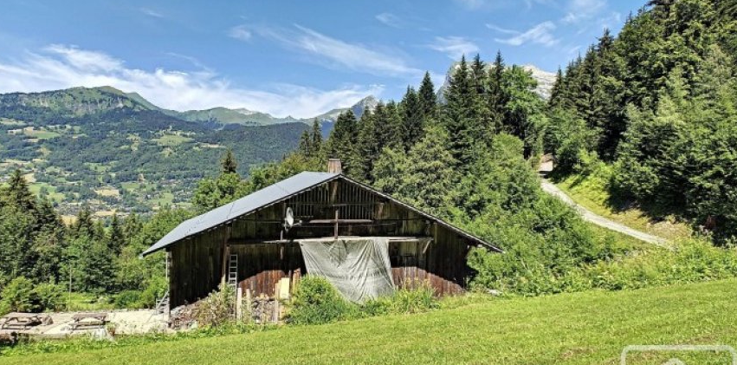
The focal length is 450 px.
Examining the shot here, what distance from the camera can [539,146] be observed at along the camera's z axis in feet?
226

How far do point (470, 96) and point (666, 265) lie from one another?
45.3 meters

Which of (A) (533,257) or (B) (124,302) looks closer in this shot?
(A) (533,257)

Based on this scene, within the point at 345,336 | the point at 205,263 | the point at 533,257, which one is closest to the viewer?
the point at 345,336

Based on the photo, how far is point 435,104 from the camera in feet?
236

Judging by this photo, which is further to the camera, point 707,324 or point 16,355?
point 16,355

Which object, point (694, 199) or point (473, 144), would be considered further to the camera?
point (473, 144)

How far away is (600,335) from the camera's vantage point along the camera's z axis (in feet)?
29.3

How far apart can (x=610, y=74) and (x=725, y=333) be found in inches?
2341

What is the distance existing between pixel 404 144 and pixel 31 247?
206 feet

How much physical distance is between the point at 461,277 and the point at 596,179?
32.8 m

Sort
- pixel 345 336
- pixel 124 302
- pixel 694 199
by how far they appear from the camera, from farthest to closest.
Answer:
1. pixel 124 302
2. pixel 694 199
3. pixel 345 336

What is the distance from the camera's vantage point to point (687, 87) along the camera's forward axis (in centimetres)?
4380

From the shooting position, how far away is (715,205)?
104 feet

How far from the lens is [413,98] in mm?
71058

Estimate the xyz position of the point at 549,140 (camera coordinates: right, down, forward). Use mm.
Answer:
(25034, -5876, 63311)

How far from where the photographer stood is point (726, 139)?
32.1 m

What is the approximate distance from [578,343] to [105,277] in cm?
8157

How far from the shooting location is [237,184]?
238ft

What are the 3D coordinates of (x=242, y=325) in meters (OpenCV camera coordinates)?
(-4.69, 5.33, 16.90)

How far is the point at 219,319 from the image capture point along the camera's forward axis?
65.1 ft

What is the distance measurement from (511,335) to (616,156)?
47006 millimetres

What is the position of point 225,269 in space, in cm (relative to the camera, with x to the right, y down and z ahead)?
(-641, 388, 2031)
